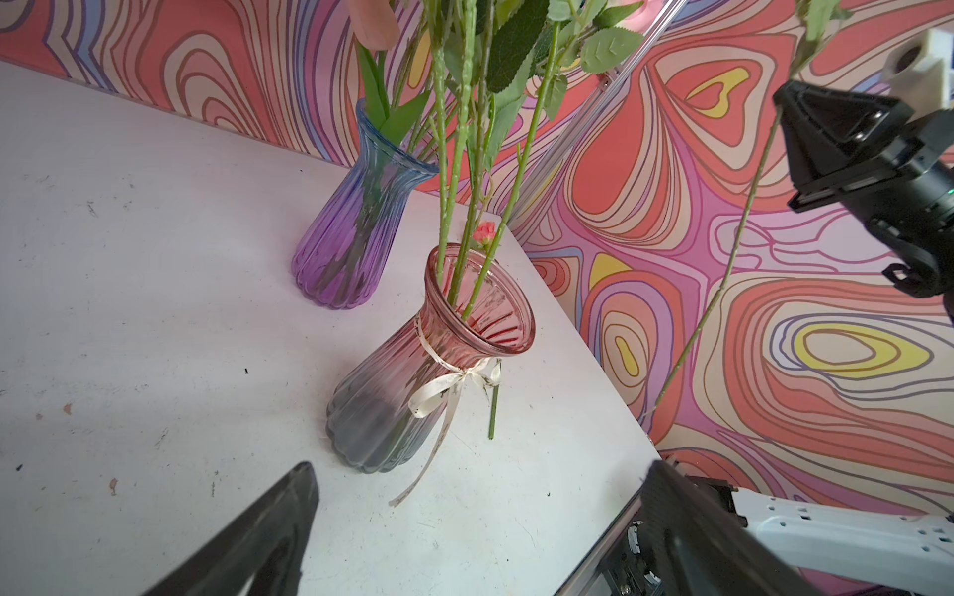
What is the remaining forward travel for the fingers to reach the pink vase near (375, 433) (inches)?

5.8 in.

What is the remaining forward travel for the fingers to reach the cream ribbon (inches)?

5.3 in.

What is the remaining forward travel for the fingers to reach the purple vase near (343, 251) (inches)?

11.9 in.

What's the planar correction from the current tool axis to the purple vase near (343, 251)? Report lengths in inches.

6.0 in left, 1.7 in down.

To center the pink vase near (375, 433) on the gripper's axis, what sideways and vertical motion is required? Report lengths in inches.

3.5 in left, 5.7 in down.

